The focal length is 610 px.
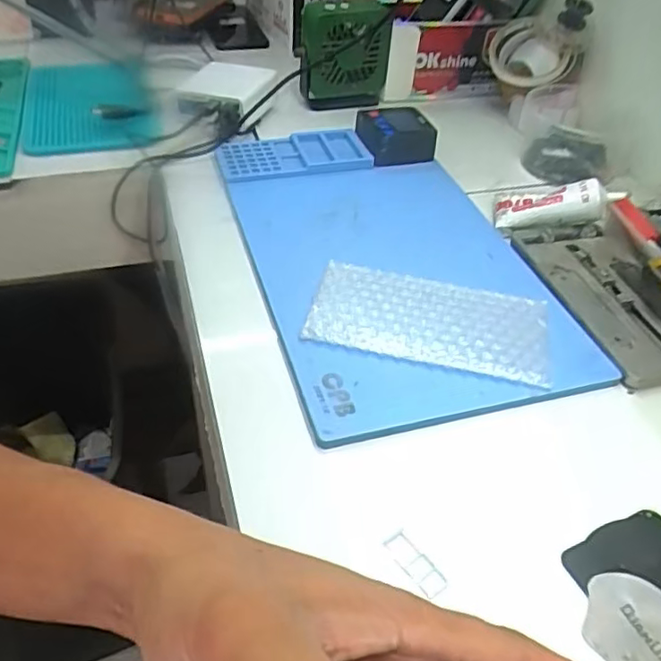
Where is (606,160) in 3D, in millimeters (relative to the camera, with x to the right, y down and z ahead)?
(285, -175, 626)

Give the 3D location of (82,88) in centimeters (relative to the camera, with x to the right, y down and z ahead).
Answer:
(-25.4, -24.9, 62.3)

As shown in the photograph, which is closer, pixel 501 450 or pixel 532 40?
pixel 532 40

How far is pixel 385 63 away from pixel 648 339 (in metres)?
0.437

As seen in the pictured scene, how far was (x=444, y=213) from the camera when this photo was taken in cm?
55.4

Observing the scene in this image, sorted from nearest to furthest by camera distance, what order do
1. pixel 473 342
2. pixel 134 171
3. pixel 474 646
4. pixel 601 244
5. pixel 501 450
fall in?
pixel 474 646 < pixel 473 342 < pixel 601 244 < pixel 134 171 < pixel 501 450

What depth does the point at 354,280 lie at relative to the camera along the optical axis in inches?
17.94

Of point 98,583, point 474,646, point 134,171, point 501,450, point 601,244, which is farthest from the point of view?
point 501,450

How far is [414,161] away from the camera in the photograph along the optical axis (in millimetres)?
606

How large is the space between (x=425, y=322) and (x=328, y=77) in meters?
0.377

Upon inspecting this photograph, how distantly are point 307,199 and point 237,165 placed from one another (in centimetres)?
8.7

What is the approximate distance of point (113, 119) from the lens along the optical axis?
0.606 meters

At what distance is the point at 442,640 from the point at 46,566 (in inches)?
5.93

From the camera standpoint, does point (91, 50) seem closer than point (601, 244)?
No

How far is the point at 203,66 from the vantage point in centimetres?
72.5

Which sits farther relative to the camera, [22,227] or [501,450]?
[501,450]

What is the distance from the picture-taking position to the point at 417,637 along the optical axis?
19.1 cm

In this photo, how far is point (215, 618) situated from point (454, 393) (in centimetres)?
26.2

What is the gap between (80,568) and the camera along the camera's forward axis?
22.6cm

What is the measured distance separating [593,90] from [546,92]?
0.208 feet

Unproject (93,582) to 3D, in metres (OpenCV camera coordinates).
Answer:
(-0.087, 0.092, 0.222)

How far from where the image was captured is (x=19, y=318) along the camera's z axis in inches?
36.27

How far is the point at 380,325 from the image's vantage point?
425mm
